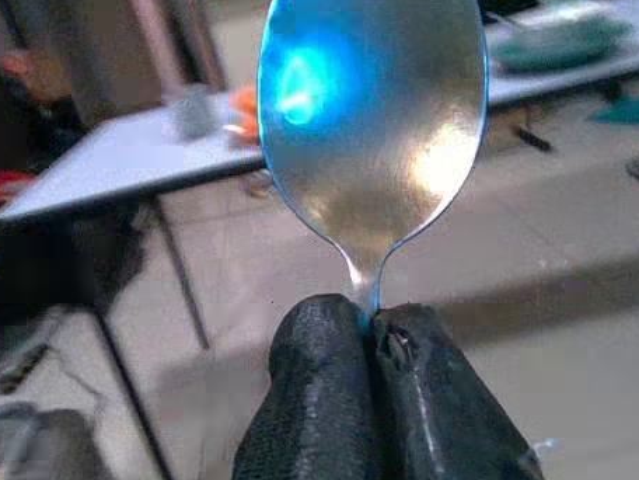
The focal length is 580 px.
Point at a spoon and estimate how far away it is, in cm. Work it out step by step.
Location: (372, 91)
Endpoints: (258, 109), (485, 109)
Span in pixels = 485 - 258 = 227 px
Real span ≈ 4.6 cm
Depth = focal length × real span / span in pixels = 580 × 4.6 / 227 = 11.8 cm
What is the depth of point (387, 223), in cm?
11.3
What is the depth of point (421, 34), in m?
0.109
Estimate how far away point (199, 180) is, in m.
0.789
